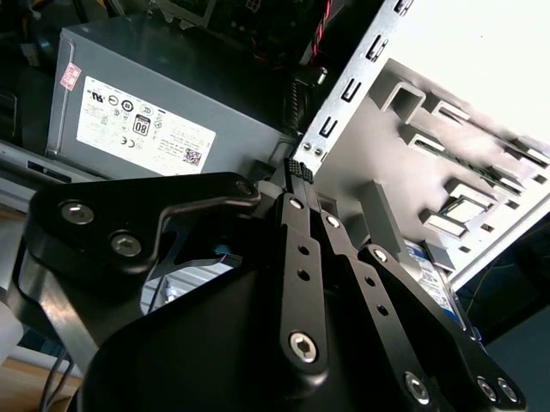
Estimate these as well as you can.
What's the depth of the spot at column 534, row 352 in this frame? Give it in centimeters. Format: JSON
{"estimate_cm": 161}

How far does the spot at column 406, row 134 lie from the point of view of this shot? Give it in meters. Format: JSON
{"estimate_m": 0.34}

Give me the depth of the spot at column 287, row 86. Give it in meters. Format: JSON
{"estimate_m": 0.29}

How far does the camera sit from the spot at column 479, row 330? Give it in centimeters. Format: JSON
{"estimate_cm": 176}

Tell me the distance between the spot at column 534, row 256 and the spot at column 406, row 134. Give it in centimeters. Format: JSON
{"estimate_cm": 153}

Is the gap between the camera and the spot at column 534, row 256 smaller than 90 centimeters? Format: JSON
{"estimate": false}

